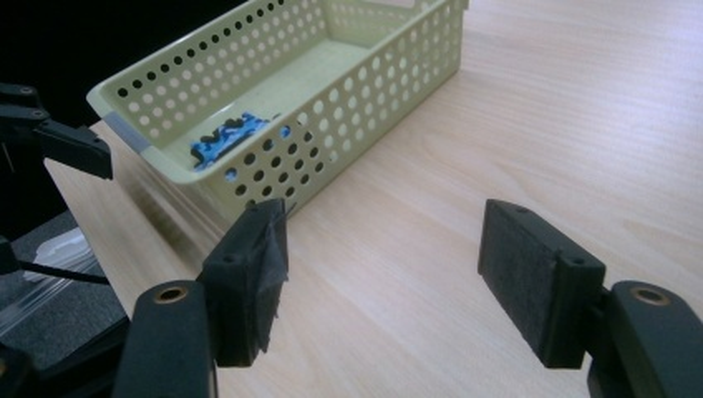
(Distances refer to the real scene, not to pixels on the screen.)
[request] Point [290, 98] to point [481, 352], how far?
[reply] I'd say 311 mm.
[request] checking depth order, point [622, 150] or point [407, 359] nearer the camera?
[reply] Should be point [407, 359].
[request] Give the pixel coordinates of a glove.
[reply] This image doesn't seem to have a glove in it.
